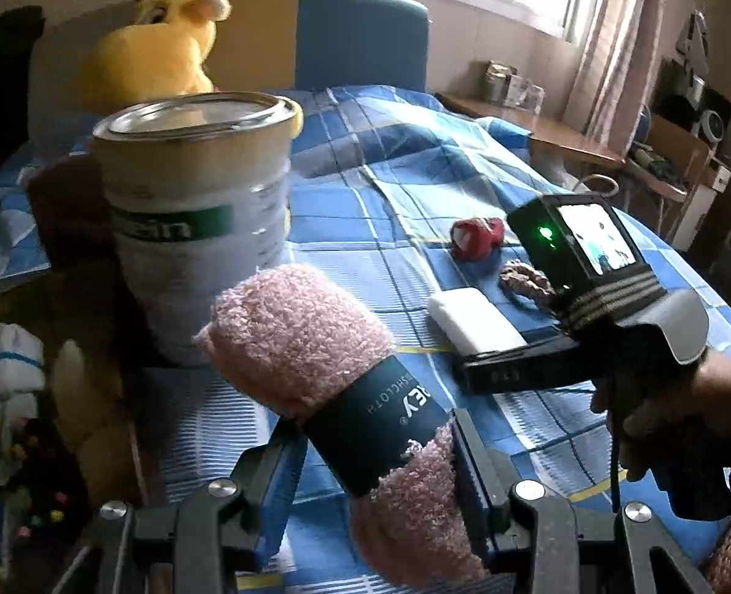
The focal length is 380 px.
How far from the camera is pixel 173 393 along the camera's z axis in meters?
0.224

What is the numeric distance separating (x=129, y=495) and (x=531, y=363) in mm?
230

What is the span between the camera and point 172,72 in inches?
8.29

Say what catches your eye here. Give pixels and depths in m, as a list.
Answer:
- rolled pink washcloth [298, 330]: 0.109 m
- blue checked bedspread [396, 176]: 0.556 m
- tall white tin can [200, 219]: 0.182 m

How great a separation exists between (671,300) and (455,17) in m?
1.412

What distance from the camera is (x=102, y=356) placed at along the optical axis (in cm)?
19.6

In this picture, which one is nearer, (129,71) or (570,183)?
(129,71)

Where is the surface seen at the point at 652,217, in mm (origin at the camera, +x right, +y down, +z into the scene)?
(1524, -446, 1558)

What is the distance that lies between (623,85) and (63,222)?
1.837m

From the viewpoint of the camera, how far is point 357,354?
10.9cm

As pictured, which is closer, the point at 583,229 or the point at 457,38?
the point at 583,229

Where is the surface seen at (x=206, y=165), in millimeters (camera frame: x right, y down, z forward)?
(-78, -66, 167)

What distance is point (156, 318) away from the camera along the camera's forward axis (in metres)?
0.221

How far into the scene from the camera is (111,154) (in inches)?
6.06

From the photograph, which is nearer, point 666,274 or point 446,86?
point 666,274

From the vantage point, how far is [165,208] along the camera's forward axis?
171 millimetres

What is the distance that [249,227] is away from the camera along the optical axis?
206 millimetres

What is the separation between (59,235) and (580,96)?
1775 millimetres
